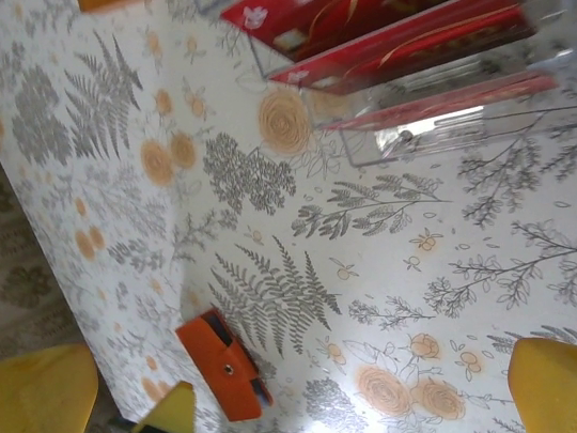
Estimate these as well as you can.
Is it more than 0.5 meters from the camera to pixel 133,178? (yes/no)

No

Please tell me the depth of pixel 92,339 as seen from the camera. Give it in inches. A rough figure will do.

Roughly 24 inches

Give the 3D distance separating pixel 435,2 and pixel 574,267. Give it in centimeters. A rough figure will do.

Roughly 14 centimeters

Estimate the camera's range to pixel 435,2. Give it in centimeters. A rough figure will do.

Roughly 13 centimeters

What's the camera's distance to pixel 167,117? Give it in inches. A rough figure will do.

Roughly 13 inches

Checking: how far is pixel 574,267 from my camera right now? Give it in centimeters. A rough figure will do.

Roughly 19 centimeters

